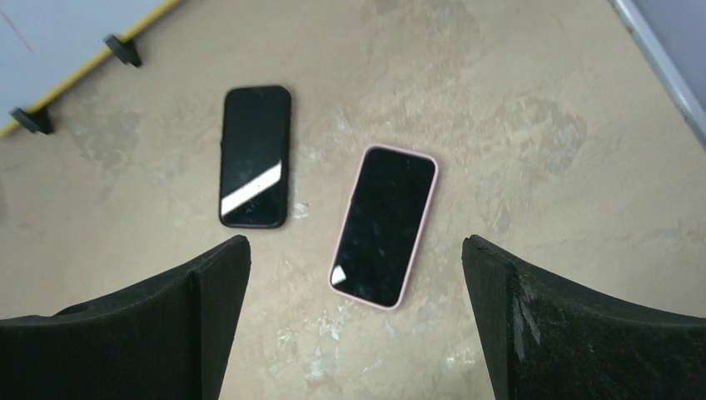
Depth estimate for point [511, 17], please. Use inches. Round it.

Roughly 13 inches from the viewpoint.

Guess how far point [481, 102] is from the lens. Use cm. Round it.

It's about 34 centimetres away.

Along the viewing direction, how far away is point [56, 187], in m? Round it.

Point [56, 187] sits about 0.45 metres away.

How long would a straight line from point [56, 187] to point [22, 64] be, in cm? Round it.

~14 centimetres

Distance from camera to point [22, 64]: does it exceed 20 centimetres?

Yes.

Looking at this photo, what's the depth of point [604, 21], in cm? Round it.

I'd say 32 centimetres.

